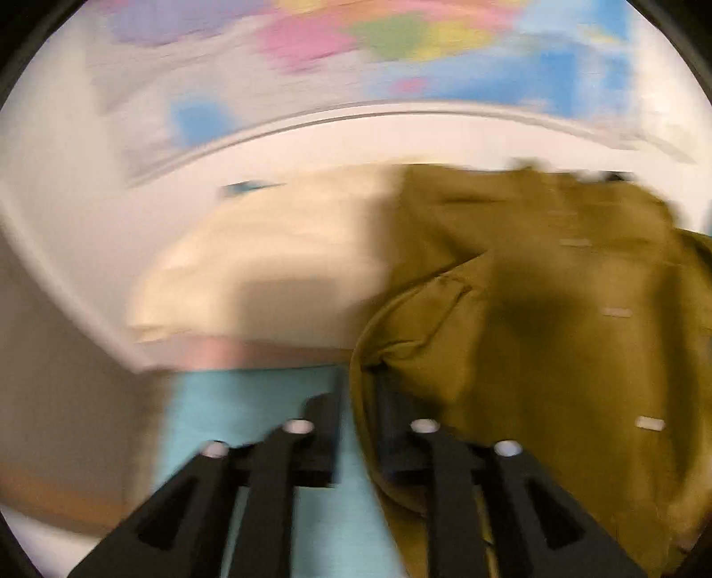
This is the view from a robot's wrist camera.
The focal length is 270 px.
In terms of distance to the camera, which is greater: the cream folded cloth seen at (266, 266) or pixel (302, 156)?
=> pixel (302, 156)
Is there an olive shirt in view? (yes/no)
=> Yes
